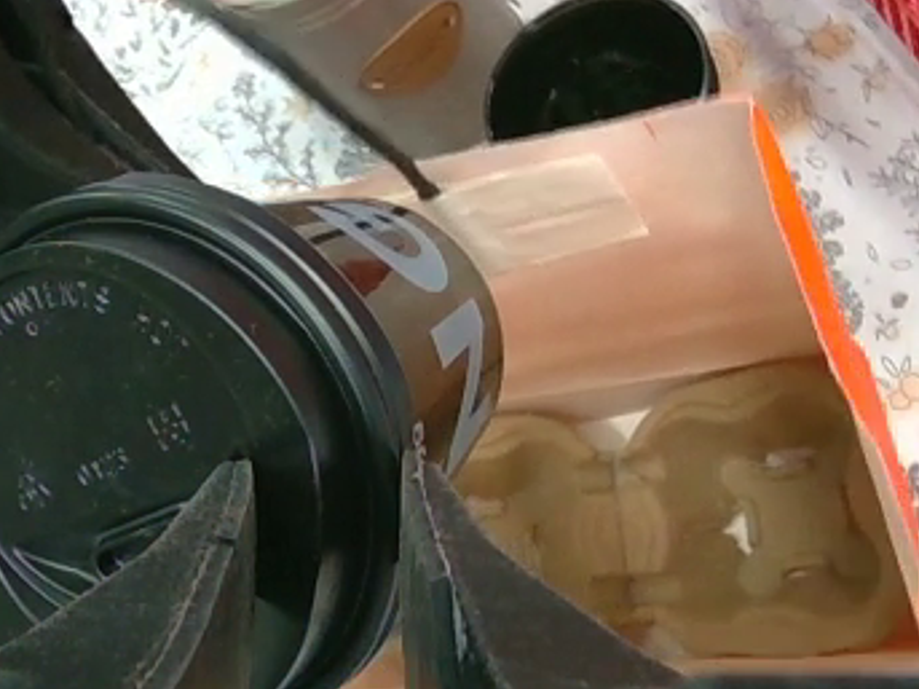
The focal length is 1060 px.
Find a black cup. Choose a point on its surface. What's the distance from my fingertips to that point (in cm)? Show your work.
Where the fingertips would meet: at (331, 482), depth ≈ 14.9 cm
Black cup: at (617, 52), depth ≈ 43.9 cm
Forward = object depth − fingertip depth = 43.9 − 14.9 = 29.0 cm
Right of the fingertips ≈ 11.7 cm
Down from the fingertips ≈ -14.2 cm
Distance = √(forward² + right² + down²) = √(29.0² + 11.7² + (-14.2)²) = 34.3 cm
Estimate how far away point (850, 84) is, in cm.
46.6
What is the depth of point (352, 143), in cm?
59.4
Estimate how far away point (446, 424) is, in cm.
18.1
